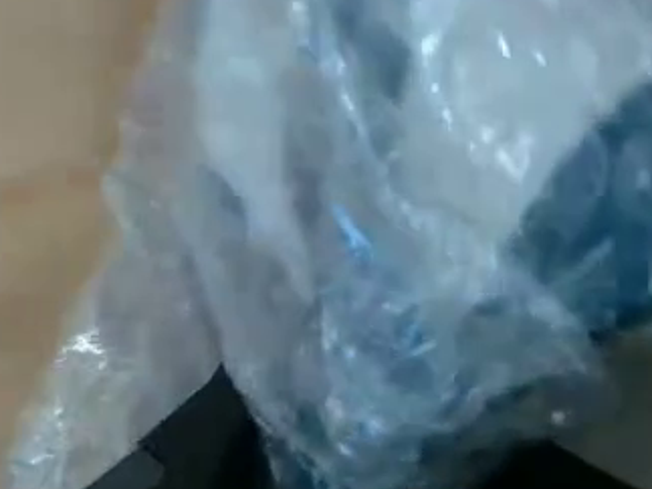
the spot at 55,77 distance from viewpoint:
6.3in
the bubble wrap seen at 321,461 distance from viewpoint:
3.0in
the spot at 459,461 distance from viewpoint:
3.1in
